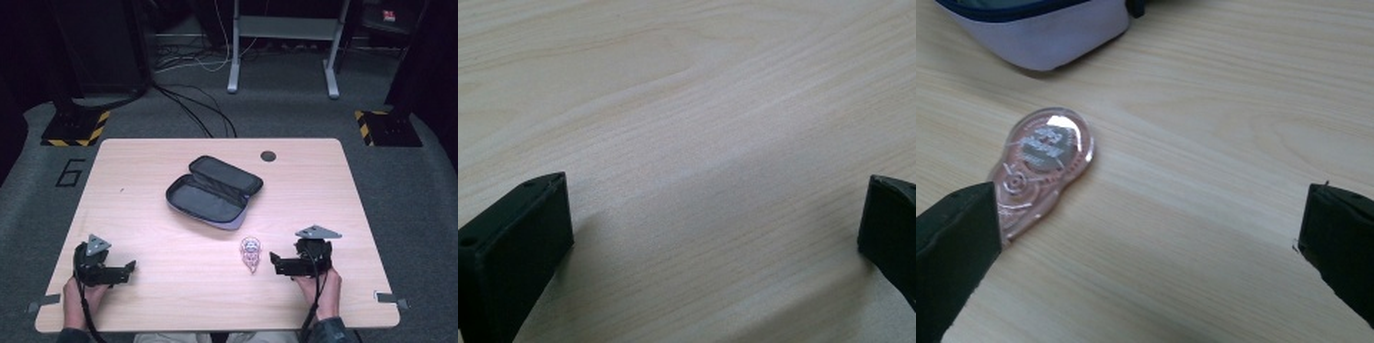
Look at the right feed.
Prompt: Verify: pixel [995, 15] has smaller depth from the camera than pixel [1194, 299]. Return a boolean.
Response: false

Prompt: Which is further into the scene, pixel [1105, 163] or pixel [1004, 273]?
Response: pixel [1105, 163]

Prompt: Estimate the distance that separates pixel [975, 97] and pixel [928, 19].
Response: 12.5 centimeters

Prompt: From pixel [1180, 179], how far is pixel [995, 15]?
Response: 14.5 centimeters

